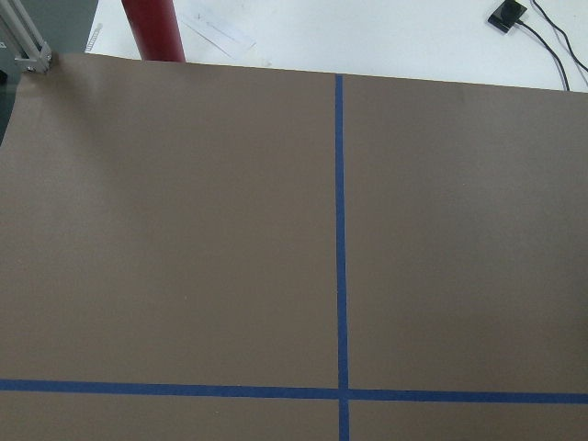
Which is nearer to us in this shot, the point at 149,28 or the point at 432,265? Reply in plain English.

Of the point at 149,28 and the point at 432,265, the camera is closer to the point at 432,265.

how much behind the point at 537,168 is the point at 321,28
A rough figure will do. Reply in plain English.

Depth-wise, the point at 321,28 exceeds the point at 537,168 by 0.20 m.

Say the depth of the point at 494,256. A rough figure will do. Reply in plain English.

The point at 494,256 lies at roughly 0.49 m from the camera.

Looking at this photo, what's the depth of the point at 566,427? A rough figure will do. Reply in plain English.

Along the camera's viewing axis, the point at 566,427 is 0.43 m out.

What's the range from the camera to the point at 426,62? A rough figure will do. Reply in plain English.

In this image, the depth of the point at 426,62 is roughly 0.73 m.

